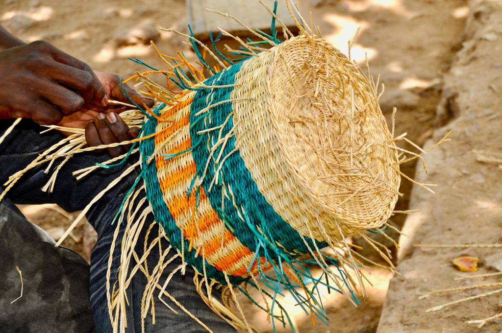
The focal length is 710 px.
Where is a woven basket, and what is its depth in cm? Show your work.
Position in the image: (270, 160)
Endpoints: (154, 212), (379, 109)
Size in the image = sqrt((379 - 154)^2 + (212 - 109)^2) = 247 px
Actual size ≈ 32.0 cm
Distance = focal length * actual size / size in the image = 710 * 32.0 / 247 = 92.0 cm
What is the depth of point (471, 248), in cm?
128.4
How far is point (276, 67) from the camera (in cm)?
88.2
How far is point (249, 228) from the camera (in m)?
0.908
